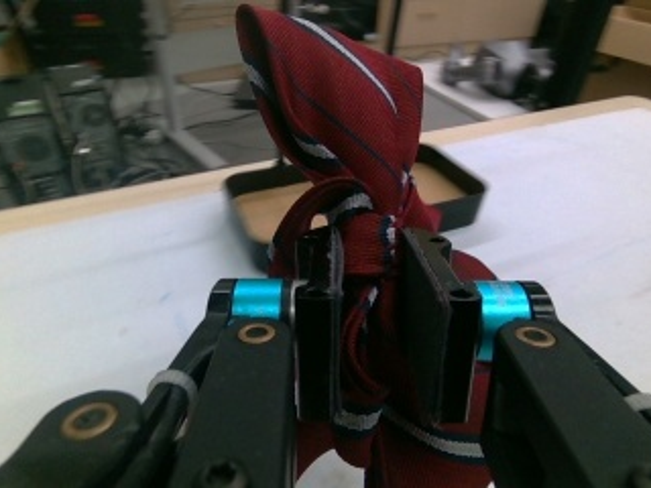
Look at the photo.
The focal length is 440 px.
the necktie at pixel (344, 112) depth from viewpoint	0.112 m
